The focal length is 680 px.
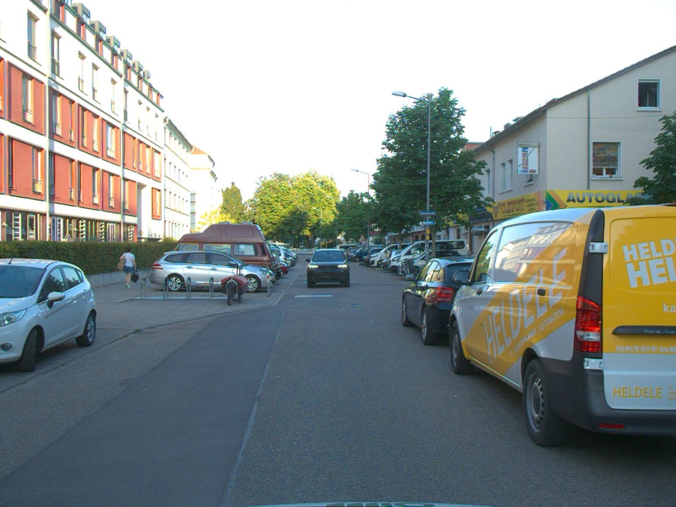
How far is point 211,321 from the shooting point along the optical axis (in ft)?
52.2

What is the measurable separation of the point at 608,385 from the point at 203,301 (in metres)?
17.5

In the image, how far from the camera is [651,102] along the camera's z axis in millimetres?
35371

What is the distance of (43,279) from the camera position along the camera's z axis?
34.9ft

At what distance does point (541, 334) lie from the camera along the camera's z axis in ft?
18.1

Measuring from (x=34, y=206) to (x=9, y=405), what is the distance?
32297mm

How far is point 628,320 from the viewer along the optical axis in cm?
470

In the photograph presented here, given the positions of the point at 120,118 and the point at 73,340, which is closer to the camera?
the point at 73,340

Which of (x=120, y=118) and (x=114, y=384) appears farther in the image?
(x=120, y=118)

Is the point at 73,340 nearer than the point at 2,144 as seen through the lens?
Yes

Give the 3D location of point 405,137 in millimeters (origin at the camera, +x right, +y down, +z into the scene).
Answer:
(3485, -5683, 35073)

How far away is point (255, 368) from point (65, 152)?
36.8 m

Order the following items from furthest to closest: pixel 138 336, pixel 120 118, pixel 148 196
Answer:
pixel 148 196, pixel 120 118, pixel 138 336

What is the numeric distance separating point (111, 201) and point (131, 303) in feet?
109

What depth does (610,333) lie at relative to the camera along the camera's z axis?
4664 millimetres

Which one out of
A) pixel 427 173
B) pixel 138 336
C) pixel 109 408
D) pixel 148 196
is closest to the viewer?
pixel 109 408

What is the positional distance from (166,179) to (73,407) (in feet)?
211

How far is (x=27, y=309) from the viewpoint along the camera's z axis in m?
9.50

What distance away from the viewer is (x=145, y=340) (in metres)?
13.0

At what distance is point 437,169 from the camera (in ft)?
116

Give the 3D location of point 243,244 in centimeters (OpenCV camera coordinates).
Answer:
(-378, -34, 2747)

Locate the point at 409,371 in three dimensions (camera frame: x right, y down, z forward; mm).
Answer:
(937, 1465, 8911)

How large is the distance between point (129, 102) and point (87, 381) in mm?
50445
